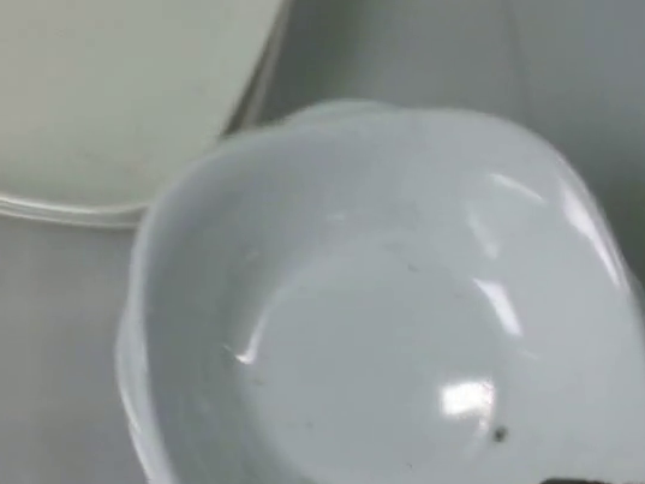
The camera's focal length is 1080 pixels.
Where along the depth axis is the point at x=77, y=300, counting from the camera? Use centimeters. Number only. 39.3
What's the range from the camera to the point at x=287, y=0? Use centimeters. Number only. 39.2
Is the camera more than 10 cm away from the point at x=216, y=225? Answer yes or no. Yes.
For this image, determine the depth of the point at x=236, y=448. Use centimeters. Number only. 27.3
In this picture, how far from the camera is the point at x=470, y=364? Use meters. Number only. 0.293
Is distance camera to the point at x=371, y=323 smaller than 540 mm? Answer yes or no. Yes.
